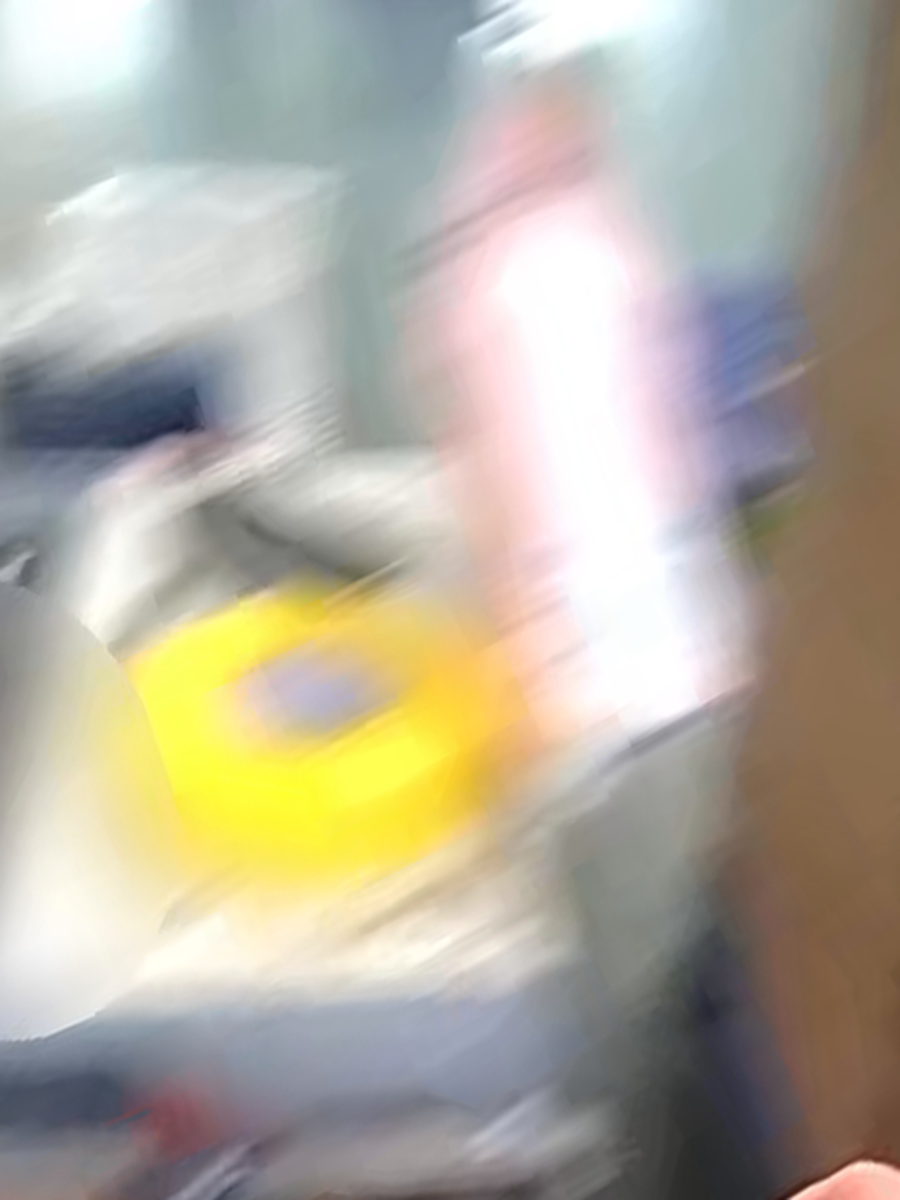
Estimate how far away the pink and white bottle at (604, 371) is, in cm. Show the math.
Endpoints: (497, 90), (641, 726)
Real size ≈ 35.0 cm
Size in pixels = sqrt((641 - 497)^2 + (726 - 90)^2) = 652 px
Focal length ≈ 1540 px
Depth = focal length * real size / size in pixels = 1540 * 35.0 / 652 = 82.7 cm
